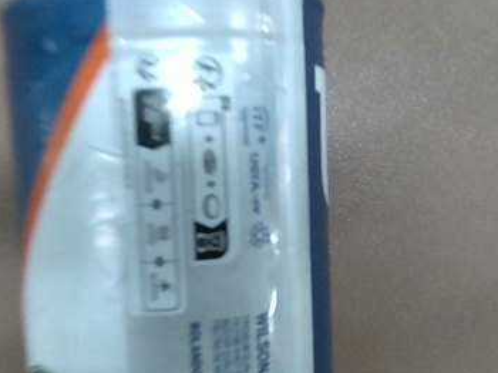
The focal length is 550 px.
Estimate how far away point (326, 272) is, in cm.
11.9
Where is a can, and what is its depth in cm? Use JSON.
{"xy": [165, 74], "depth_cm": 9.7}
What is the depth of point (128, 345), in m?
0.101
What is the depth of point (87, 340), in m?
0.102
